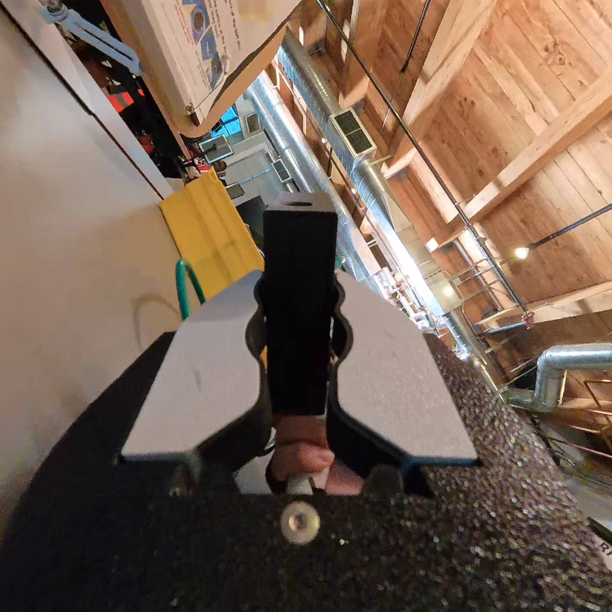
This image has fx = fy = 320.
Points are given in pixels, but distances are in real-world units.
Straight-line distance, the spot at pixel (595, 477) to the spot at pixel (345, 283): 15.2 feet.
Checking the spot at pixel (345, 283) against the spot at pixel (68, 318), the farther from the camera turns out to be the spot at pixel (68, 318).
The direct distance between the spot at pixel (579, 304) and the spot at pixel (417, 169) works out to 8.7 feet.
